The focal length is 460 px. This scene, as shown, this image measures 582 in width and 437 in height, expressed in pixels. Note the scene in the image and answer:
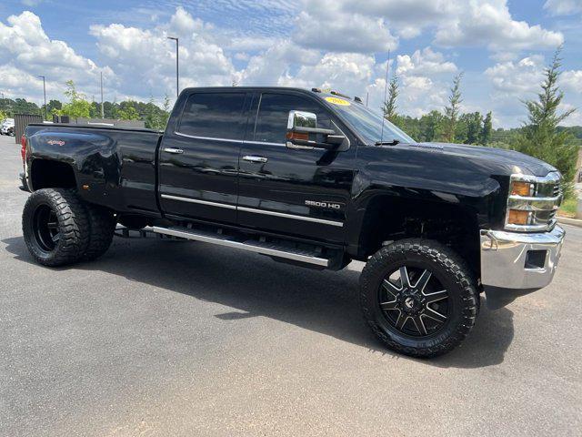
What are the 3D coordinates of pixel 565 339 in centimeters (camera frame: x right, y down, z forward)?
(235, 103, 397)

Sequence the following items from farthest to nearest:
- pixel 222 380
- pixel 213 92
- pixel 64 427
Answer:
1. pixel 213 92
2. pixel 222 380
3. pixel 64 427

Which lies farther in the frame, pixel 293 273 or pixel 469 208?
pixel 293 273

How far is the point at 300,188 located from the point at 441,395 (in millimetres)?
1932

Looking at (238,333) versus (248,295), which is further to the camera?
(248,295)

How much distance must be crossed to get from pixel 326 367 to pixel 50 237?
13.1ft

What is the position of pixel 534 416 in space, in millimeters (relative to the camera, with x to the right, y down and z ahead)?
(1475, 1199, 2805)

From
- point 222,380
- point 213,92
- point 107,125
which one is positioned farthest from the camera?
point 107,125

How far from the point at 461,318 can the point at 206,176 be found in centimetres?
258

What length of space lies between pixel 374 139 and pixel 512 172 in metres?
1.24

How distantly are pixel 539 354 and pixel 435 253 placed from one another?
4.06 ft

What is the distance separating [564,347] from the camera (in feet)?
12.5

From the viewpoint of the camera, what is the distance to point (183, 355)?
3.36 metres

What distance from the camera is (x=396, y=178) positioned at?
3.54 meters

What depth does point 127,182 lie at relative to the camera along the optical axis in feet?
16.2

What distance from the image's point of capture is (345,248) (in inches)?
155

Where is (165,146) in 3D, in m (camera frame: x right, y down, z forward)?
(-1.26, -0.73, 4.68)

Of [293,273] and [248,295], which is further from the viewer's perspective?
[293,273]

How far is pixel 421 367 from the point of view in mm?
3408

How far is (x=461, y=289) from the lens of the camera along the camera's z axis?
334 cm

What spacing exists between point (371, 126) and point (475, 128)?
65.6 metres

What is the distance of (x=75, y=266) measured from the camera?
539 cm

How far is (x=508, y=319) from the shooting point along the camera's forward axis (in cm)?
438
